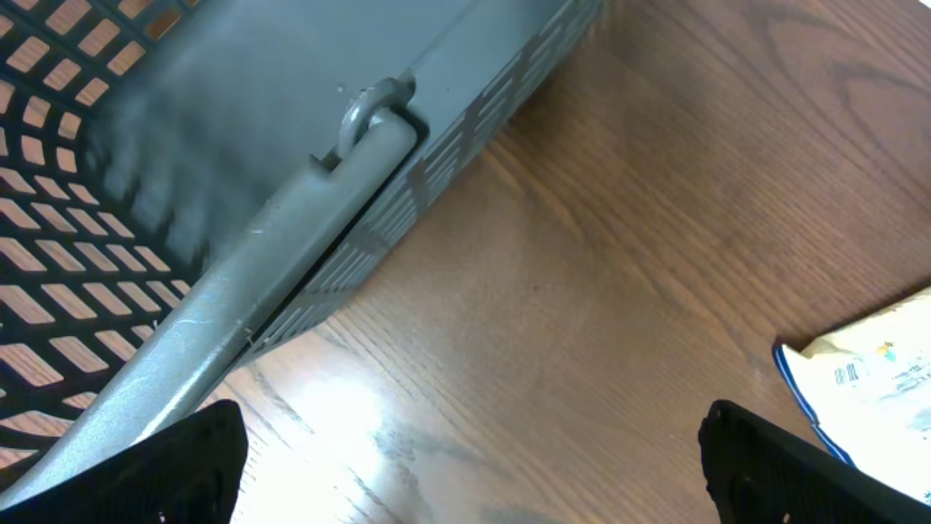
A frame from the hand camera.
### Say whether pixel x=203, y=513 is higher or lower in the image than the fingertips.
lower

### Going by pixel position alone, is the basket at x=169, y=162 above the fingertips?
yes

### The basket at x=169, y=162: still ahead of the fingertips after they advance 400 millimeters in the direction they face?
no

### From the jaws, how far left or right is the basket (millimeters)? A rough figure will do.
left: 225 millimeters

